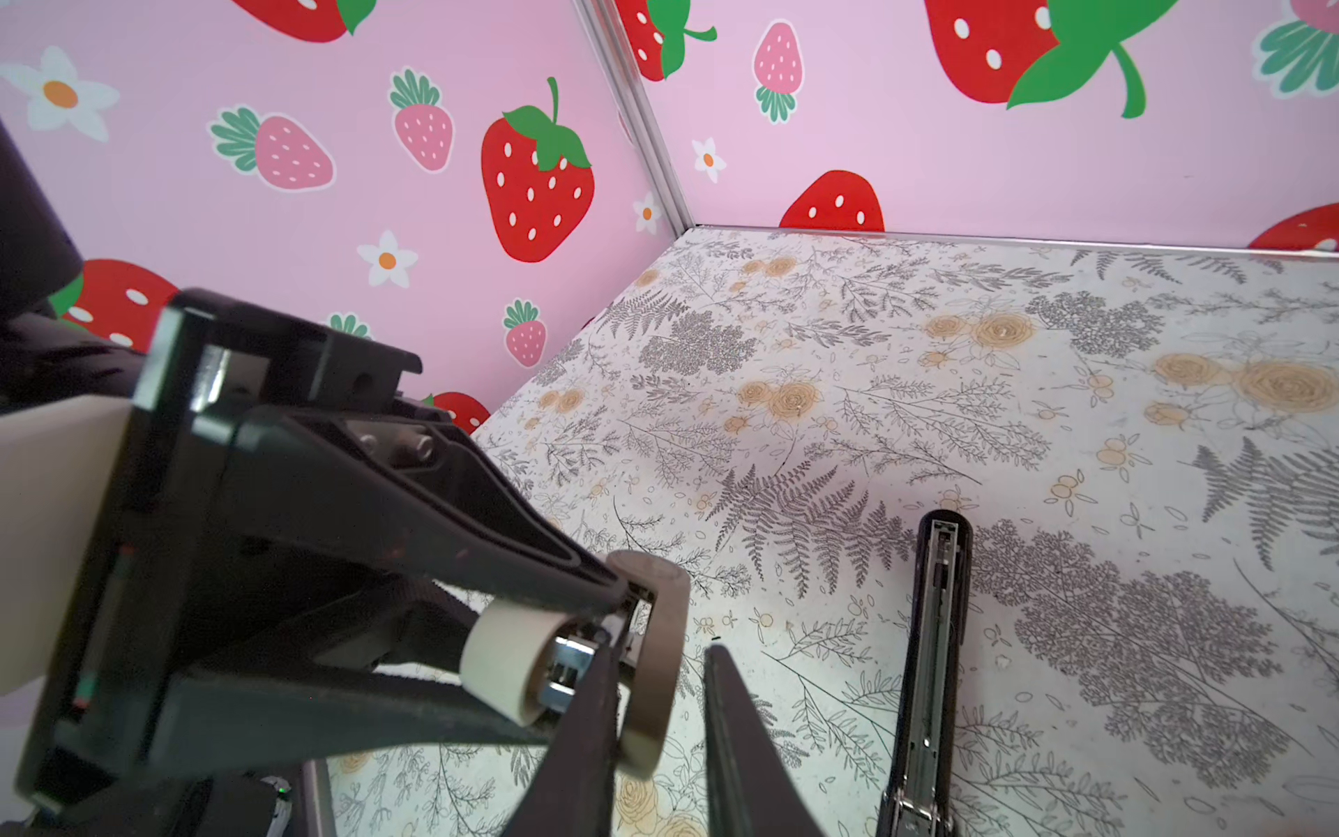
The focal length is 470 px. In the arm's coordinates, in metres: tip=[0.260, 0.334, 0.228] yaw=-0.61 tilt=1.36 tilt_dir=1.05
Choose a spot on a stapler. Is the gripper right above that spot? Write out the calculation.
Stapler: pixel (500, 660)
Spot straight below the gripper: (656, 674)
Gap right in the image ≈ -0.028 m
Gap up in the image ≈ 0.002 m
Image right, in the arm's axes = (cos(yaw), sin(yaw)) = (cos(-0.61), sin(-0.61)) = (0.820, -0.573)
Image up, in the arm's axes = (-sin(yaw), cos(yaw)) = (0.573, 0.820)
Move = gap right × image right + gap up × image up = -0.028 × (0.820, -0.573) + 0.002 × (0.573, 0.820) = (-0.022, 0.018) m
New position = tip + move = (0.260, 0.334) + (-0.022, 0.018) = (0.238, 0.352) m
Length of the move = √((-0.022)² + 0.018²) = 0.028 m
Lined up (within 0.02 m)? 0.028 ≥ 0.02, so no
